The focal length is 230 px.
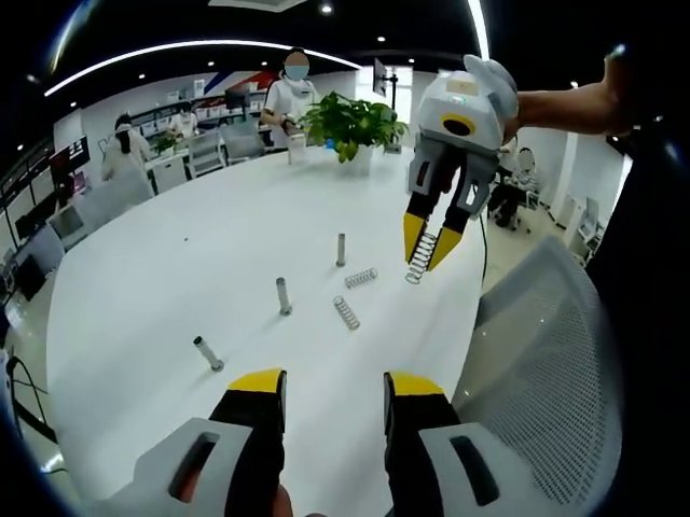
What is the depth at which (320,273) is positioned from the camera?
1.216 ft

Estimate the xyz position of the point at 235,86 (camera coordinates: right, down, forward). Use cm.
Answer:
(-252.7, -443.1, 379.2)

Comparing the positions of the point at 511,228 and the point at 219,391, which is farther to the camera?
the point at 511,228

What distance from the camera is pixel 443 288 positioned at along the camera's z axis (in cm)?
35.0

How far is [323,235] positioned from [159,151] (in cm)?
351.5

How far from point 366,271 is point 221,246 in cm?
29.8

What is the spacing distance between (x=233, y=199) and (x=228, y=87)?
5.801 m

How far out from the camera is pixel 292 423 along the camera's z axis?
7.33 inches

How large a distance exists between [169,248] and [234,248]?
0.600ft

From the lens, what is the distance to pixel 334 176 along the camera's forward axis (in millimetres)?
823

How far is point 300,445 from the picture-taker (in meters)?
0.168

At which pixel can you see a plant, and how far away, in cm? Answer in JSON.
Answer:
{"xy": [350, 123], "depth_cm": 66.5}

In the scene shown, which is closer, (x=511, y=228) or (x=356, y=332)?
(x=356, y=332)

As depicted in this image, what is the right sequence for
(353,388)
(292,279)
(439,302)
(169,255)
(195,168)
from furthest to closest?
(195,168)
(169,255)
(292,279)
(439,302)
(353,388)

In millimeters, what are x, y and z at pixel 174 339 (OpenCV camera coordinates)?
(-231, 100, 246)

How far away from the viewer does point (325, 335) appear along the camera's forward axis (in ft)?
0.905

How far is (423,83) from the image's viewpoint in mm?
3793

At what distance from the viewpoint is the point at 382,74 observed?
153.3cm
